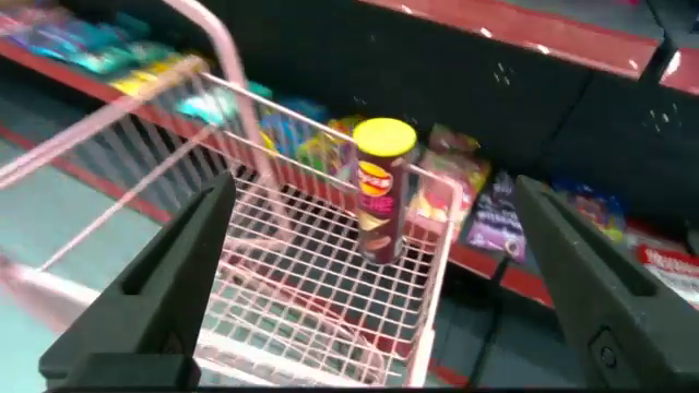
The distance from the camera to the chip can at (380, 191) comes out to 17.1 inches.
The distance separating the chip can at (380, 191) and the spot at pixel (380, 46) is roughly 20.5 inches.
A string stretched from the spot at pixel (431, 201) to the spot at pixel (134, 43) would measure 40.1 inches.
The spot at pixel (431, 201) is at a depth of 28.8 inches.
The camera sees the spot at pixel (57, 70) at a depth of 40.2 inches.
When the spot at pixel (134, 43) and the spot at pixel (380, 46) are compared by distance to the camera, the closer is the spot at pixel (380, 46).
